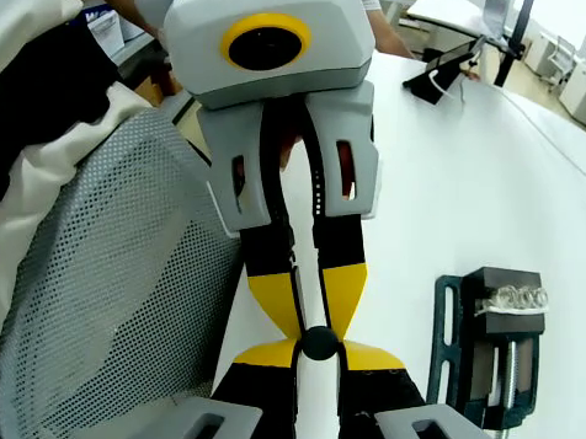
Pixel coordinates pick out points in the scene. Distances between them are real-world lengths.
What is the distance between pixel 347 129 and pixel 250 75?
48mm

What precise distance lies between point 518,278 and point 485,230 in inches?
3.47

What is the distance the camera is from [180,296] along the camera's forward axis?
0.214 metres

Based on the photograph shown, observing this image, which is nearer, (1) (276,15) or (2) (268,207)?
(1) (276,15)

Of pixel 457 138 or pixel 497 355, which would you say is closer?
pixel 497 355

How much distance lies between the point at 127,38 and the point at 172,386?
155.9 cm

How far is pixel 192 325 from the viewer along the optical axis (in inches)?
8.71

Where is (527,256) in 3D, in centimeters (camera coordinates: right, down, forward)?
(28.1, 4.7, 21.8)

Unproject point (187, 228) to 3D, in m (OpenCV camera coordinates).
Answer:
(-0.097, 0.008, 0.226)

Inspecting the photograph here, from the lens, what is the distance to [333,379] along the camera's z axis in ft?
0.605

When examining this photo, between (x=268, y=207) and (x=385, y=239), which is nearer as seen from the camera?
(x=268, y=207)

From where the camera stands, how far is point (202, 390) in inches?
8.48

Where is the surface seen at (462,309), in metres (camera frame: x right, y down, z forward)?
(0.154, 0.085, 0.194)

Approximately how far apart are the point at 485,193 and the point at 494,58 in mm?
3656

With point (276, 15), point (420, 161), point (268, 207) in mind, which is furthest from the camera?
point (420, 161)

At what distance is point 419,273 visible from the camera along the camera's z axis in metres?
0.226

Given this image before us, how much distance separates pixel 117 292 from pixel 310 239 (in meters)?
0.183

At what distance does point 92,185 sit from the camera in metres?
0.141

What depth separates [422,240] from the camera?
244 millimetres

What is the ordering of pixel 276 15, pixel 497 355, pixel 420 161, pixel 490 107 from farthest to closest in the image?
pixel 490 107
pixel 420 161
pixel 497 355
pixel 276 15

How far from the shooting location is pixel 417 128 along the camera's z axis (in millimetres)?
334

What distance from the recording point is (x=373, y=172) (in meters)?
0.108

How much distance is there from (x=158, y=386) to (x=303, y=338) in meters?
0.172
